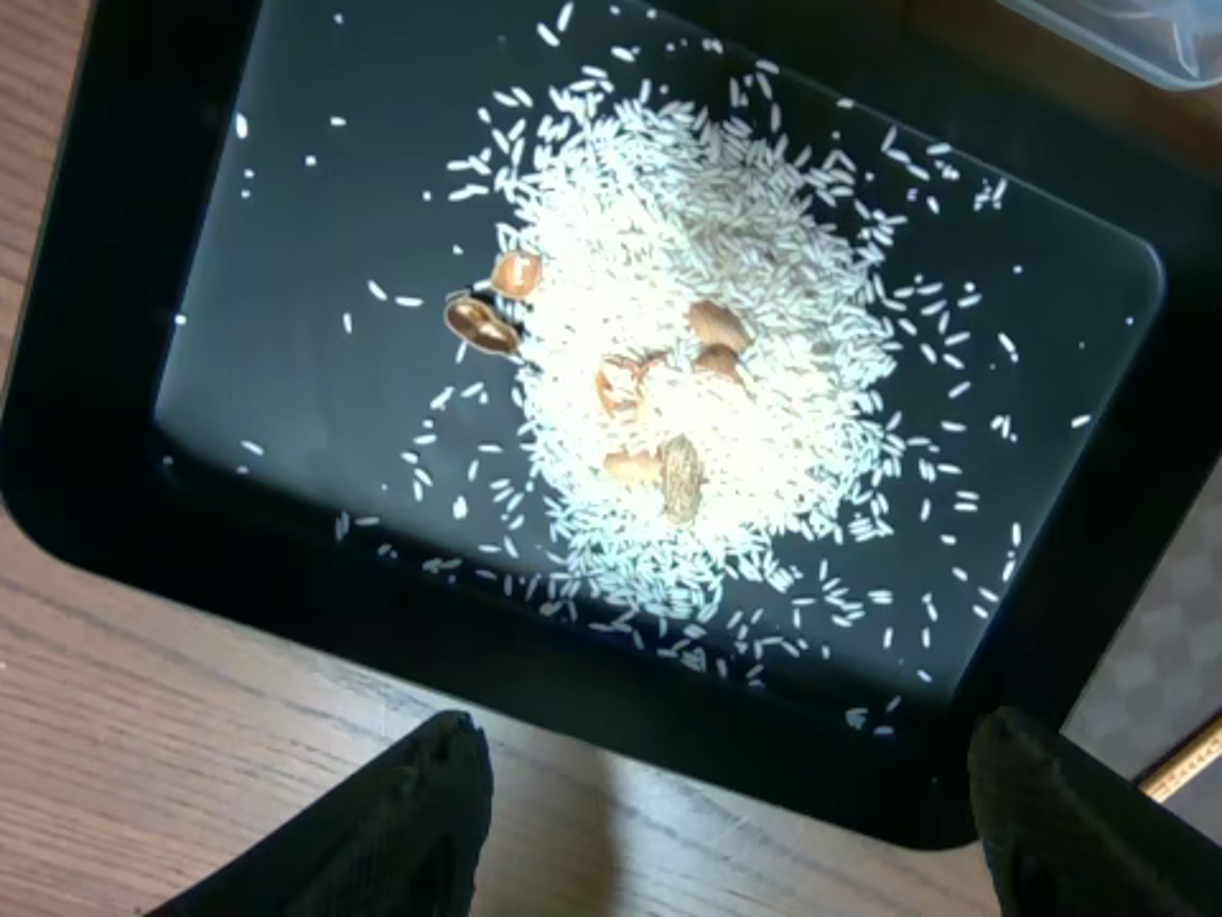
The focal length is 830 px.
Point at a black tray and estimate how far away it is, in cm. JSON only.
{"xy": [1129, 258], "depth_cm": 22.7}
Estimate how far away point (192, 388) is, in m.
0.22
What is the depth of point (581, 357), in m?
0.22
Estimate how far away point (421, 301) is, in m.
0.22
